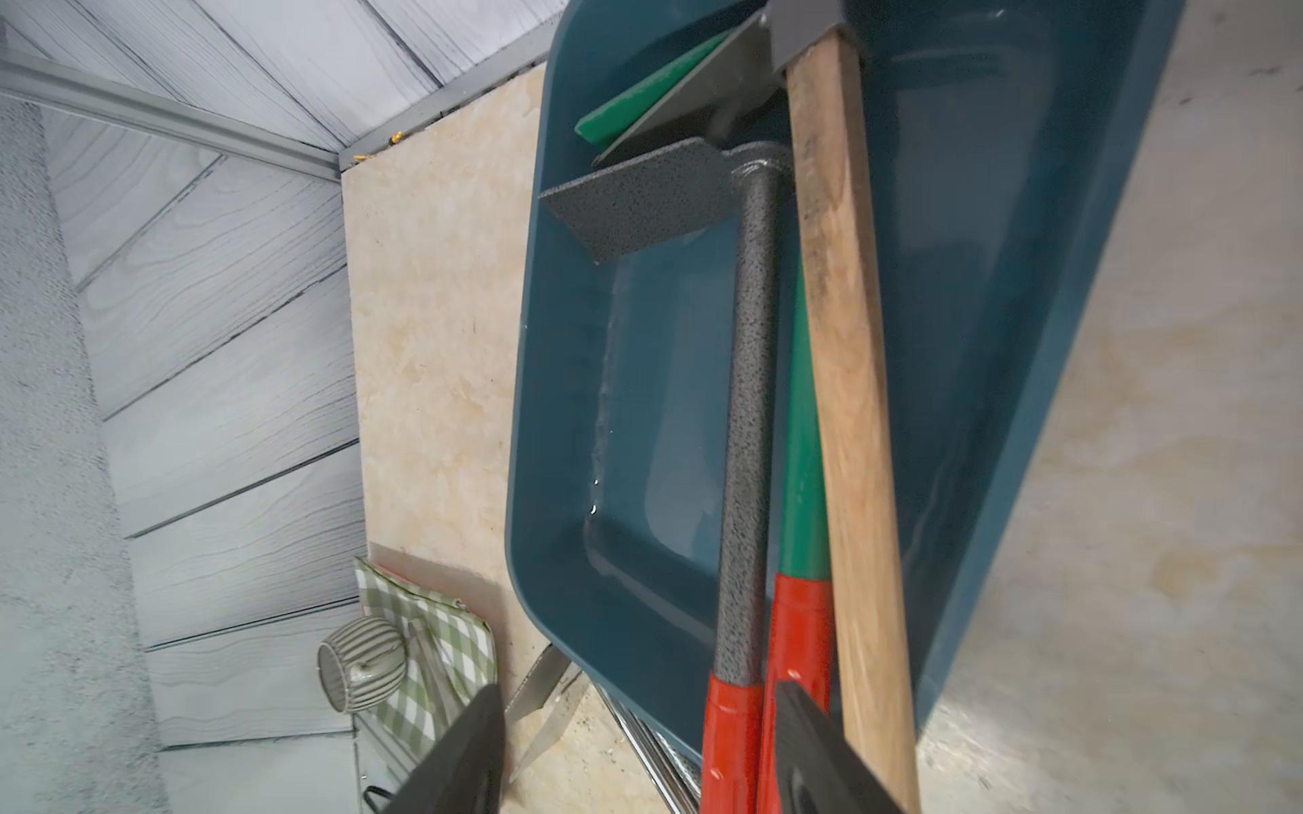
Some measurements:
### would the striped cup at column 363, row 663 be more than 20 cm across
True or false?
False.

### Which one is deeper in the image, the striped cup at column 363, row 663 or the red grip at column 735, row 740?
The striped cup.

